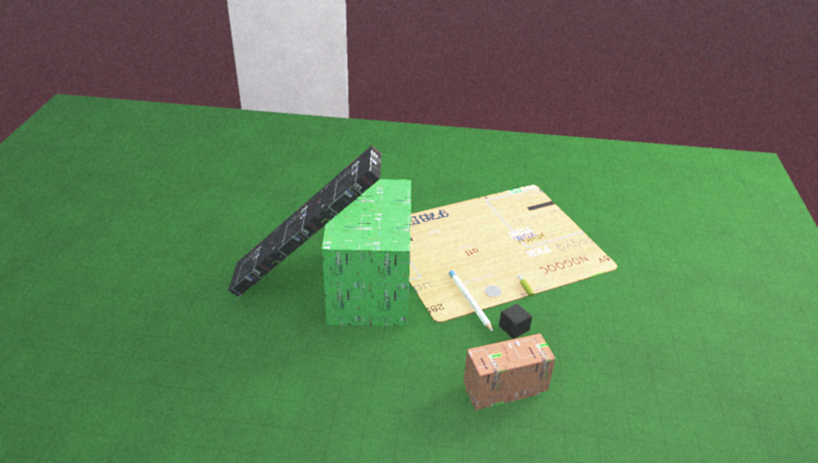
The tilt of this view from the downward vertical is 52 deg.
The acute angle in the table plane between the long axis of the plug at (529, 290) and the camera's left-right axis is 71 deg.
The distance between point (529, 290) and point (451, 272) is 10 cm.
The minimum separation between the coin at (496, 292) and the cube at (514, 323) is 4 cm.
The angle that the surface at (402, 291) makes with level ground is 90 deg.
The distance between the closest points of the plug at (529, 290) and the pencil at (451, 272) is 7 cm.
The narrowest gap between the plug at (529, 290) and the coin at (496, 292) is 3 cm.
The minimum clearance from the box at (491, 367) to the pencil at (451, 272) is 6 cm.
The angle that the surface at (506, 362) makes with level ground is 0 deg.
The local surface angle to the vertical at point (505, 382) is 0 deg.
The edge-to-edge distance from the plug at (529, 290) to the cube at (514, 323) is 4 cm.
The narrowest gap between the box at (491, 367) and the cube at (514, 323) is 4 cm.
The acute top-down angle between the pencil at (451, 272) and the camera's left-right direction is 67 deg.
